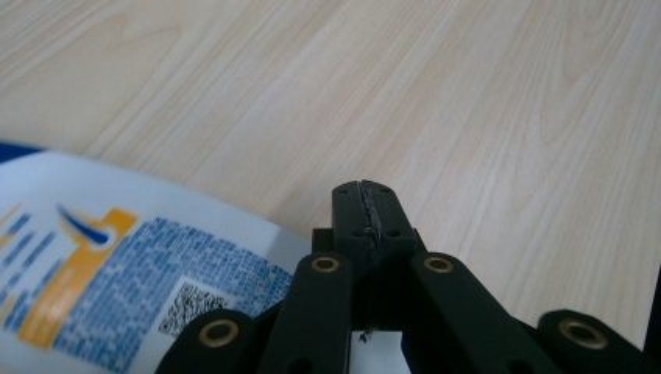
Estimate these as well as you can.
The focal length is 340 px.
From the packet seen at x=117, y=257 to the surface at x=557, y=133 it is 0.196 metres.
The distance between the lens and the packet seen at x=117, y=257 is 0.113 metres.
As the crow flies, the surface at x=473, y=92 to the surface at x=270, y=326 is 0.147 metres.
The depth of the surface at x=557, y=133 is 0.164 metres.
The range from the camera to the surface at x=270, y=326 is 0.064 metres.
